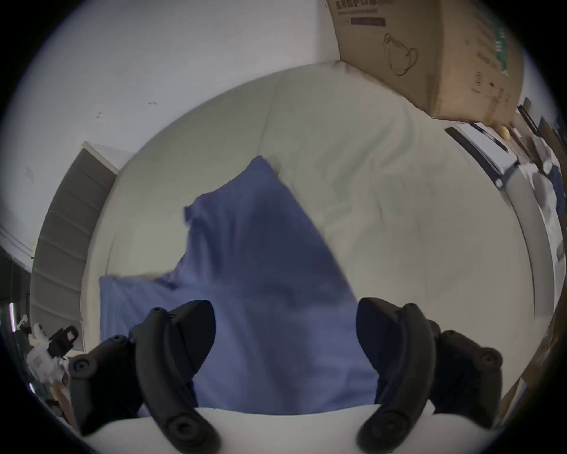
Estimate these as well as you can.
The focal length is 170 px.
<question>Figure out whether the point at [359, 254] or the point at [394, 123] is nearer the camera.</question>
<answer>The point at [359, 254].</answer>
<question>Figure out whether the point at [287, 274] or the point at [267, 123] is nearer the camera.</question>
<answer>The point at [287, 274].</answer>
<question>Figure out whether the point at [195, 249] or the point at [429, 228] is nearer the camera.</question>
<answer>The point at [429, 228].</answer>
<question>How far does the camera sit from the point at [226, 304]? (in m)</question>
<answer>0.180 meters.</answer>
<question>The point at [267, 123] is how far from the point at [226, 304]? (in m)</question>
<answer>0.345 meters.</answer>
